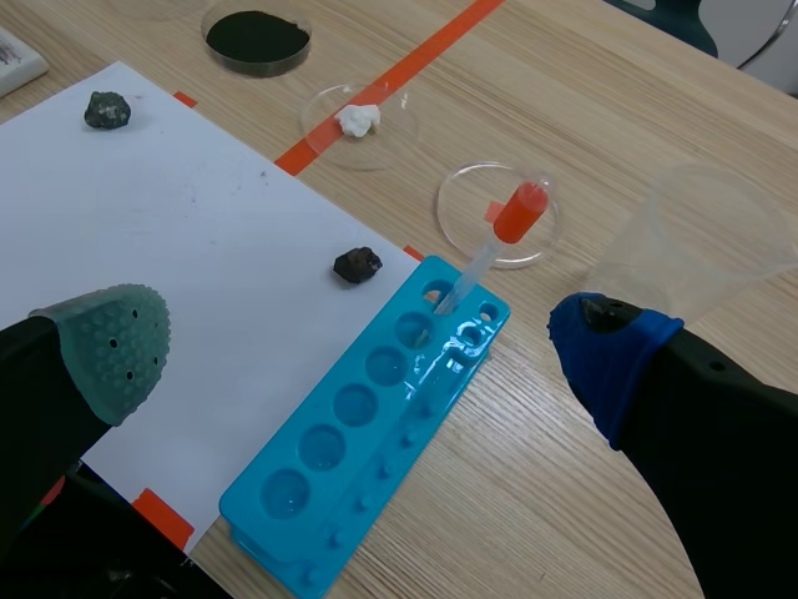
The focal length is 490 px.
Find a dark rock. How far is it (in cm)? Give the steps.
Pixel: (358, 262)
Edge pixels: (343, 278), (371, 250)
Span in the image = √((371 - 343)² + (278 - 250)²) = 40 px
True span ≈ 2.5 cm
Depth = focal length · true span / span in the image = 490 · 2.5 / 40 = 30.6 cm
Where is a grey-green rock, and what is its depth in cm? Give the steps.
Pixel: (107, 111)
Edge pixels: (107, 91), (107, 129)
Span in the image = 129 - 91 = 38 px
True span ≈ 2.5 cm
Depth = focal length · true span / span in the image = 490 · 2.5 / 38 = 32.2 cm
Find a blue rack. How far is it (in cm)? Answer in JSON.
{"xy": [375, 437], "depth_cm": 20.3}
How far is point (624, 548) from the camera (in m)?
0.26
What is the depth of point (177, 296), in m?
0.30
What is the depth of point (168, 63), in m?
0.39
